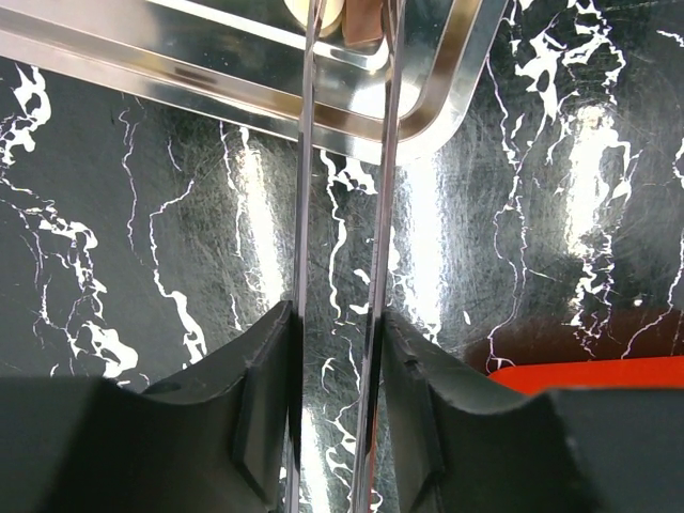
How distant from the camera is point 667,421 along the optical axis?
0.033 metres

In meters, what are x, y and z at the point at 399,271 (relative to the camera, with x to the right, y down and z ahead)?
(0.032, 0.007, 0.239)

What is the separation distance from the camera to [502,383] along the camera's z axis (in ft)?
0.840

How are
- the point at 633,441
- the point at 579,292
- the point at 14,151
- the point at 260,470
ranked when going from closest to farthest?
the point at 633,441 < the point at 260,470 < the point at 14,151 < the point at 579,292

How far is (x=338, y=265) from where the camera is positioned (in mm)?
237

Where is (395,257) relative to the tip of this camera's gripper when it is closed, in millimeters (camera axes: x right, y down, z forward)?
(31, -21, 86)

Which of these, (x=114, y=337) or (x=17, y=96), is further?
(x=114, y=337)

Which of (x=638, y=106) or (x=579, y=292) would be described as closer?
(x=638, y=106)

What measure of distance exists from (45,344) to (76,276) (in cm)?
5.7

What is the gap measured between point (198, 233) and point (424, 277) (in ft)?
0.426

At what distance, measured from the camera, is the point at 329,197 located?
8.73 inches

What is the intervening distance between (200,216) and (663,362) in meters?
0.293

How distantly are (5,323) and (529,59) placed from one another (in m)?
0.329

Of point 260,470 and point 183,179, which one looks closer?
point 260,470

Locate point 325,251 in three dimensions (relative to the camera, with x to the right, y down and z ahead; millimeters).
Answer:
(-10, -5, 234)

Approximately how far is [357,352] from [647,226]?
0.180 m

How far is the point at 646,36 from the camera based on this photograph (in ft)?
0.630

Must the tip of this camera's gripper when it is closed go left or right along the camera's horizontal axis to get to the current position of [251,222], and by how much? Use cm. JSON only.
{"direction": "left", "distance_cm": 4.8}

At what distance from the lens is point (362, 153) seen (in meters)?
0.203

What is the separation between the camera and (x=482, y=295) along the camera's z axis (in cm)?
24.5

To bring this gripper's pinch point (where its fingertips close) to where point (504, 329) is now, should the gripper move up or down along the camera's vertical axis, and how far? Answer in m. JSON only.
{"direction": "down", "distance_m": 0.023}

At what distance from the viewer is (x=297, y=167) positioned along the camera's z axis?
0.214 meters

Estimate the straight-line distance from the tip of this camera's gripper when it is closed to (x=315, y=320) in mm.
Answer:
105

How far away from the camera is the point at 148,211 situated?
8.84 inches

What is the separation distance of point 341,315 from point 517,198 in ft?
0.390

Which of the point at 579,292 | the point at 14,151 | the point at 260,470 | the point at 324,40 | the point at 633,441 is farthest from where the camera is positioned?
the point at 579,292

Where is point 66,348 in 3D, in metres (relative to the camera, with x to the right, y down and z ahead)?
(-0.174, 0.056, 0.260)
